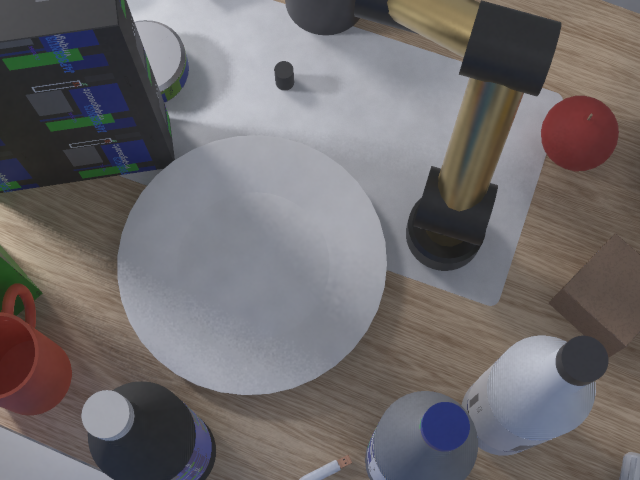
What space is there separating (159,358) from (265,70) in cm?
32.1

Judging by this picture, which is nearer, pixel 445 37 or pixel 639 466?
pixel 445 37

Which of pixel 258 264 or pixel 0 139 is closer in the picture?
pixel 0 139

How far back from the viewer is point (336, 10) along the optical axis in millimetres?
974

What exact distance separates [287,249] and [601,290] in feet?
0.980

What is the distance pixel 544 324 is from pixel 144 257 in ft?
1.286

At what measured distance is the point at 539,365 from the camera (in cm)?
68.0

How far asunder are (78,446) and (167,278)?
0.177m

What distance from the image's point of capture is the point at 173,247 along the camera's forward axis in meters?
0.946

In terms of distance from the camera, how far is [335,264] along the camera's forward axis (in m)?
0.941

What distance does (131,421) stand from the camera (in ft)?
2.021

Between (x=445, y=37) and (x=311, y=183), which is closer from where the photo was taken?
(x=445, y=37)

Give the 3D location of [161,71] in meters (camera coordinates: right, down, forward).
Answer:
(-0.159, -0.169, 0.969)

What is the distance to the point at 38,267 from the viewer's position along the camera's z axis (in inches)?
37.28

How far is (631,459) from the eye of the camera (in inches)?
34.38

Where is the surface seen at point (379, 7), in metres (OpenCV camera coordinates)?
(0.051, -0.198, 0.823)

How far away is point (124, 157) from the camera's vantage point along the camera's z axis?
933 millimetres
